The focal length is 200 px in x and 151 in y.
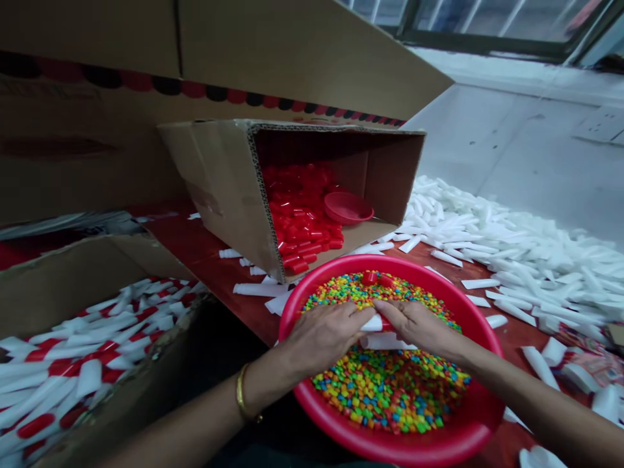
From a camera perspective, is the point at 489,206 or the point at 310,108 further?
the point at 489,206

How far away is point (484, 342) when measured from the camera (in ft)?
0.942

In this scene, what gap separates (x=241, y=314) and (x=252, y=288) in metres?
0.062

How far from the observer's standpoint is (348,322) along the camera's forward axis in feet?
0.754

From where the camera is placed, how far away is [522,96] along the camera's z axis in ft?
1.674

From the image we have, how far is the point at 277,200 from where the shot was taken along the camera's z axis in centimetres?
46.0

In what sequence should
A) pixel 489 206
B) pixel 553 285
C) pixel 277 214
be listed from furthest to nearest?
1. pixel 489 206
2. pixel 553 285
3. pixel 277 214

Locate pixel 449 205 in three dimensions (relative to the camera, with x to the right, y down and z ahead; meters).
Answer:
(0.549, -0.151, 0.737)

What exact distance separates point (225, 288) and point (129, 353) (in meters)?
0.367

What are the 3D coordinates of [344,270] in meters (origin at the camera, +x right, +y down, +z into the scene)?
(0.067, 0.099, 0.407)

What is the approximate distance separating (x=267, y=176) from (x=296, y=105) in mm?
224

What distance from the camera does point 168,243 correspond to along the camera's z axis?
1.797 feet

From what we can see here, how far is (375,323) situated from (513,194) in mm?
895

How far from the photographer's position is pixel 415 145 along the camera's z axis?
41.0 cm

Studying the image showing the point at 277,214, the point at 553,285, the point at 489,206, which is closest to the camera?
the point at 277,214

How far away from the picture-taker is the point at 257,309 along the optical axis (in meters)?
0.407

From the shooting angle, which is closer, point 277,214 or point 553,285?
point 277,214

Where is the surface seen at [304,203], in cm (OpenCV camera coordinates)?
(-1.5, -11.1, 56.8)

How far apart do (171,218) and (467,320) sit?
2.534ft

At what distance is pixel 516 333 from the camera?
40.5cm

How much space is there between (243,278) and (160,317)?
0.417 meters

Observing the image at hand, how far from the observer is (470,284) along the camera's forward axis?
51.0 cm
